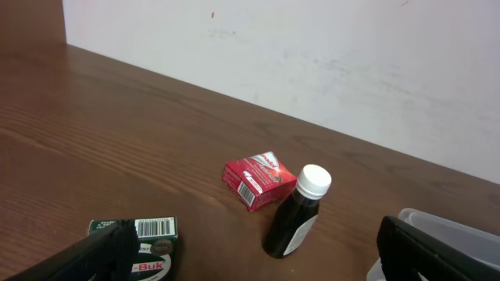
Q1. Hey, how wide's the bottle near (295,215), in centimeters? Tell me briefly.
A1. Width-wise, the bottle near (295,215) comes in at 3.8 centimeters.

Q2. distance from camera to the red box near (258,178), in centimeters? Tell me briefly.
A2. The red box near (258,178) sits 33.5 centimeters from the camera.

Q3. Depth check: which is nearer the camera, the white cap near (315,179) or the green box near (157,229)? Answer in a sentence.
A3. Of the two, the white cap near (315,179) and the green box near (157,229), the one nearest the camera is the green box.

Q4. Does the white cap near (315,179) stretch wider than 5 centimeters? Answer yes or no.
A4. No.

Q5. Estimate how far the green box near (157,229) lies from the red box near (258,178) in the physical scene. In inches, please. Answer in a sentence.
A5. The direct distance between the red box near (258,178) and the green box near (157,229) works out to 6.2 inches.

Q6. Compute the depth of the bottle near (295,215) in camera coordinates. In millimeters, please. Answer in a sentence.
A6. Relative to the camera, the bottle near (295,215) sits at a depth of 256 millimeters.

